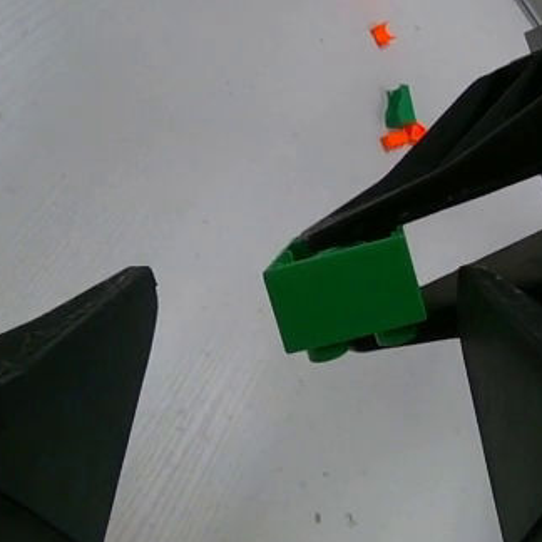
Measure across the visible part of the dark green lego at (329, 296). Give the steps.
True span: about 3.2 cm
Edge pixels: (272, 309), (416, 277)
Span in the image = sqrt((416 - 272)^2 + (309 - 277)^2) = 148 px
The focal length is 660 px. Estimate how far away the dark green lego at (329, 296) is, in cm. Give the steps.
Distance from the camera = focal length * true span / span in the image = 660 * 3.2 / 148 = 14.3 cm
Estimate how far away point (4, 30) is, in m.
0.33
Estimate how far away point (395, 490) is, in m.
0.43
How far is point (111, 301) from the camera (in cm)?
12.2
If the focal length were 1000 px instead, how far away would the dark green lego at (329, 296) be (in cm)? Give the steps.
Distance from the camera = focal length * true span / span in the image = 1000 * 3.2 / 148 = 21.6 cm
